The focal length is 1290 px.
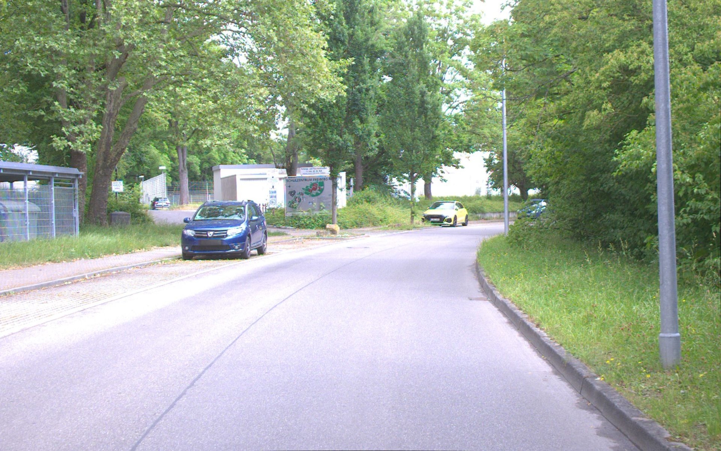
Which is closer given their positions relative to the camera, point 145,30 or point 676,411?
point 676,411

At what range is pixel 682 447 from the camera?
25.1 ft

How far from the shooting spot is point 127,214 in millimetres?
51104

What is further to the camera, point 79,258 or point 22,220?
point 22,220

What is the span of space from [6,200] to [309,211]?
105 feet

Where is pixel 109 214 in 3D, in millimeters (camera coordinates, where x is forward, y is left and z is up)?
(49755, 9608, 256)

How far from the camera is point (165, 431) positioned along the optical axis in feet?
28.5

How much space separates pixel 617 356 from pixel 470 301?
8.56m

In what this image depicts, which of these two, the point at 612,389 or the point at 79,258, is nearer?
the point at 612,389

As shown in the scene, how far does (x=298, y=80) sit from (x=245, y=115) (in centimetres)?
382

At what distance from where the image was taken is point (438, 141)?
65861 millimetres

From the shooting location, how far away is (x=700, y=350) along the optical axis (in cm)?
1120

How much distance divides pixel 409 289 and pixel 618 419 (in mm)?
13640

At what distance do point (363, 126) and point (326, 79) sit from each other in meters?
5.18

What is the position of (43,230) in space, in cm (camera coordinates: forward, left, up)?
(3678, 900, -27)

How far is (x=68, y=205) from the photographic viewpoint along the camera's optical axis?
39045 mm

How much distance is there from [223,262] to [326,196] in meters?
34.0

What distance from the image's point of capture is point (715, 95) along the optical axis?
53.6ft

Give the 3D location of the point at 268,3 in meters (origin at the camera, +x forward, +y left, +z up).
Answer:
(42.66, 2.96, 7.15)

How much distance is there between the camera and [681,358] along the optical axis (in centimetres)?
1024

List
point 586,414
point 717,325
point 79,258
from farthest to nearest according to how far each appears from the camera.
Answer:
point 79,258
point 717,325
point 586,414

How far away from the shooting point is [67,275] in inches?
1000

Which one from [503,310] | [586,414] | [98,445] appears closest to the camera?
[98,445]
